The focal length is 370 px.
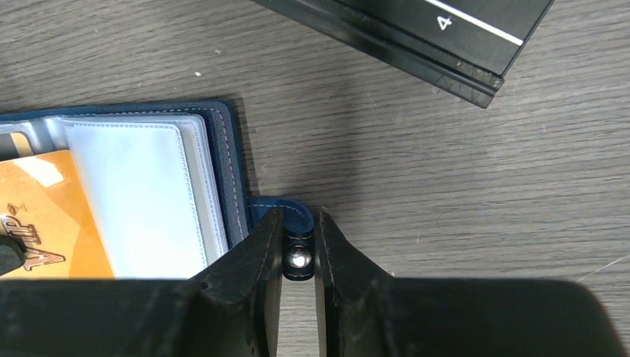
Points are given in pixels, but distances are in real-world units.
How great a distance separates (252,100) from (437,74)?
0.071 metres

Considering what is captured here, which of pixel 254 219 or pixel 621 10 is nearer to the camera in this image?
pixel 621 10

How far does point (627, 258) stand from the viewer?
0.451 ft

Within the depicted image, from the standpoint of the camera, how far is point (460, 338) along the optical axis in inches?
1.24

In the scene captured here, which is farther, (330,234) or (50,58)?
(50,58)

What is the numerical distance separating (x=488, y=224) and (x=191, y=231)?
11.7cm

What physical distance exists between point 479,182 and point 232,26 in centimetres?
10.4

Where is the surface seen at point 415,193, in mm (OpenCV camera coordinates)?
(38, 5, 141)

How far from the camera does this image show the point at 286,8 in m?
0.087

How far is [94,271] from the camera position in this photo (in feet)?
0.554

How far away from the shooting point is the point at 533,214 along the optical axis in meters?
0.136

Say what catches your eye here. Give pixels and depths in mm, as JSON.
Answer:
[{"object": "card", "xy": [19, 199], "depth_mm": 149}]

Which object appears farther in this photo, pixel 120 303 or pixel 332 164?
pixel 332 164

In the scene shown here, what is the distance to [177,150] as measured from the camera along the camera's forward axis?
138 millimetres

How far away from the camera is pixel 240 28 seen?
4.98 inches

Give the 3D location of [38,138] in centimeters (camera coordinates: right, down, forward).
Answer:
(-11.3, -1.6, 14.7)

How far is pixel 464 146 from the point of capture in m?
0.131

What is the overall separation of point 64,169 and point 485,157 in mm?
164
